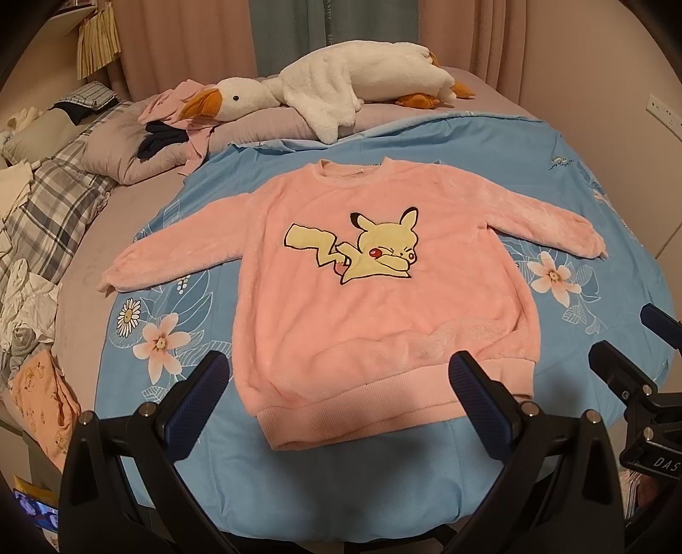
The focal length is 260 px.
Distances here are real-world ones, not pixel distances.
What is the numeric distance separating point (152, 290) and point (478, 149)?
757 millimetres

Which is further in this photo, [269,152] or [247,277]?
[269,152]

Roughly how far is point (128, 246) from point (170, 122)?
408mm

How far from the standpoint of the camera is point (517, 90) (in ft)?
3.199

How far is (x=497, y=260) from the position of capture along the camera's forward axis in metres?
0.323

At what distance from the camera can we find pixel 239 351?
249 millimetres

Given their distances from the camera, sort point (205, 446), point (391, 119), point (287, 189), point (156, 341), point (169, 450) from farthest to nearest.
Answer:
point (391, 119) > point (287, 189) > point (156, 341) > point (205, 446) > point (169, 450)

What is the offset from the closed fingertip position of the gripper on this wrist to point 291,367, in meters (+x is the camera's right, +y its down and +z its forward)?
(-0.049, 0.053, 0.111)

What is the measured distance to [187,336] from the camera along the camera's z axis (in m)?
0.291

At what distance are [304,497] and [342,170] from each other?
20.04 inches

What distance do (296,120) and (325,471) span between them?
26.65 inches

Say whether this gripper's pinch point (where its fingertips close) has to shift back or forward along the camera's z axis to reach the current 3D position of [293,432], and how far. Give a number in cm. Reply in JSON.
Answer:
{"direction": "forward", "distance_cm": 6.0}

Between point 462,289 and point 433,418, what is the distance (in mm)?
158

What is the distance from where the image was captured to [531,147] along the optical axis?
51.7 cm

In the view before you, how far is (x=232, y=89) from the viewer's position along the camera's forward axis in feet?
1.688

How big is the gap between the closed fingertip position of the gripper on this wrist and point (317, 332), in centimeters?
14.6

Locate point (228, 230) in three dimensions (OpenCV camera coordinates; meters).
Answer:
(-0.183, -0.078, 0.390)

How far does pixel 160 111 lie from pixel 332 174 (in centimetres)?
58.8

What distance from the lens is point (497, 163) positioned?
50.0 cm

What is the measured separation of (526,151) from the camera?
515 mm

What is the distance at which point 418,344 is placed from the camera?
9.37 inches

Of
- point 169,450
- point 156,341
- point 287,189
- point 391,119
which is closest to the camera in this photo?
point 169,450

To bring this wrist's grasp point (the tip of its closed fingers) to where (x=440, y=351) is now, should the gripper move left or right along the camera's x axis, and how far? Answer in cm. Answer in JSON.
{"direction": "right", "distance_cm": 9.9}

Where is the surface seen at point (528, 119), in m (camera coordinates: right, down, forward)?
(0.610, -0.516, 0.565)

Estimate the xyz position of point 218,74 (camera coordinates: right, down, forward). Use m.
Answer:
(-0.627, -1.038, 0.910)

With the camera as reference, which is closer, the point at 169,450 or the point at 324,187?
the point at 169,450

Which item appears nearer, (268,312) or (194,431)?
(194,431)
